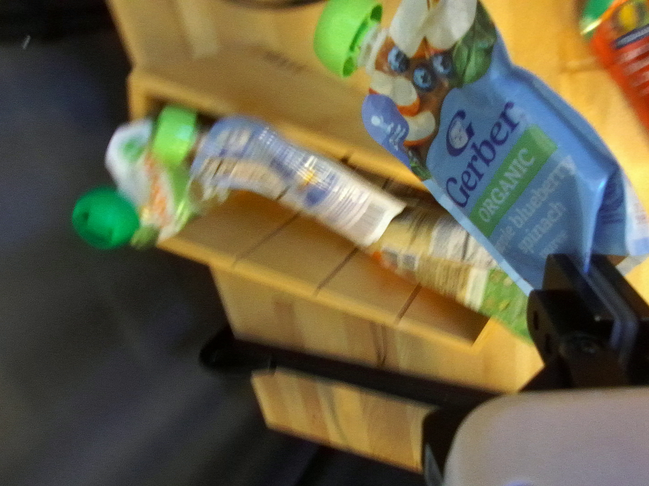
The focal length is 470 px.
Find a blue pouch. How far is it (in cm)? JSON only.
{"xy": [509, 172], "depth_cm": 15.5}
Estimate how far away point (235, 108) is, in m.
0.268
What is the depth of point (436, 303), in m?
0.368
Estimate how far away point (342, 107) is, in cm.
31.0
